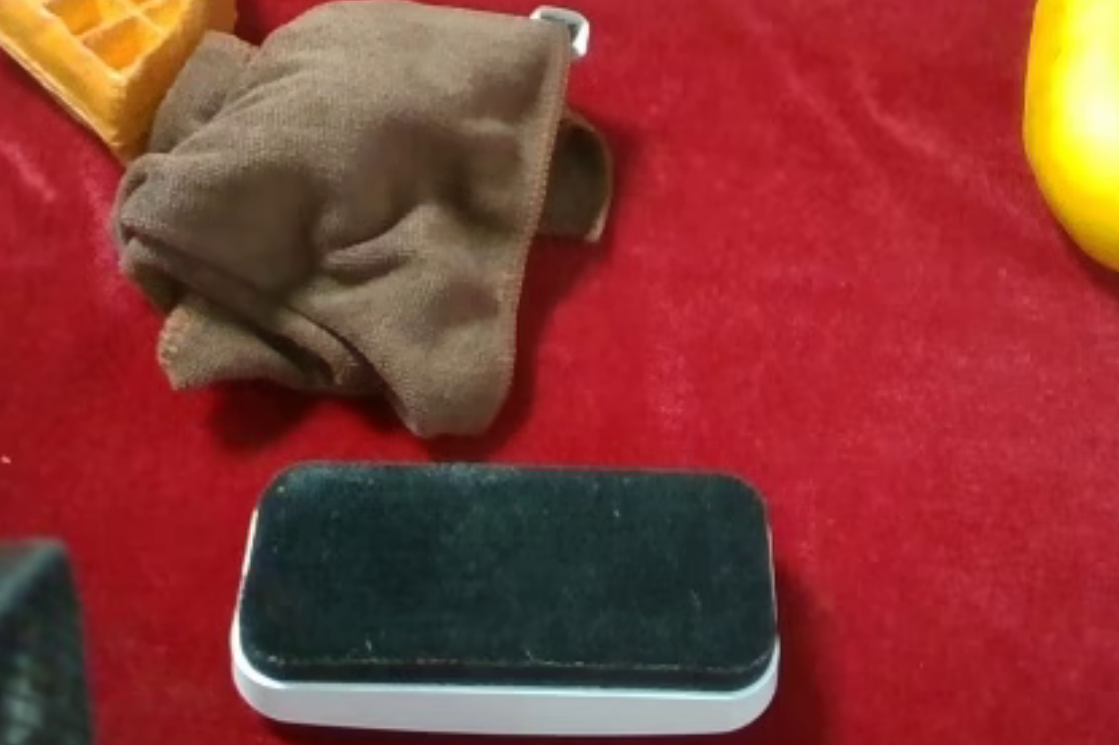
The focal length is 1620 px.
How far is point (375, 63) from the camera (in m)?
0.432
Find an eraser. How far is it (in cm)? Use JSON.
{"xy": [509, 593], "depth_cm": 34.5}
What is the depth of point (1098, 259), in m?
0.463
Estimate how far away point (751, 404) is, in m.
0.428
